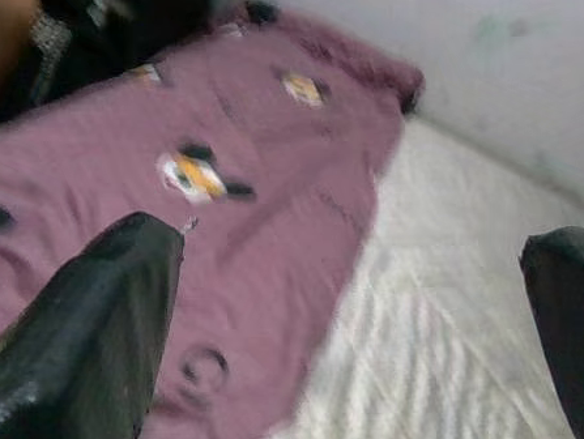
(1) I need to know: is the spot at pixel (150, 201) over 10 in from the camera?
(A) Yes
(B) No
Solution: A
(2) At what distance from the camera does the spot at pixel (481, 335) appear?
(A) 194.8 in
(B) 55.5 in
(C) 29.6 in
(D) 104.0 in
Solution: C
(3) If you measured from the camera, would the spot at pixel (301, 34) or the spot at pixel (144, 345) be closer?
(A) the spot at pixel (144, 345)
(B) the spot at pixel (301, 34)
Solution: A
(4) The spot at pixel (404, 144) or the spot at pixel (192, 376), which one's closer?
(A) the spot at pixel (192, 376)
(B) the spot at pixel (404, 144)
Solution: A
(5) I'd like the distance from the camera to the spot at pixel (8, 246).
(A) 10.1 in
(B) 39.0 in
(C) 5.1 in
(D) 19.8 in
Solution: D
(6) Tell me how far it is between the spot at pixel (8, 246) and the spot at pixel (301, 34).
(A) 9.9 in
(B) 19.1 in
(C) 70.2 in
(D) 36.6 in
Solution: D
(7) Please determine how far apart the spot at pixel (192, 376) and the spot at pixel (481, 335) are.
(A) 18.1 in
(B) 34.9 in
Solution: A
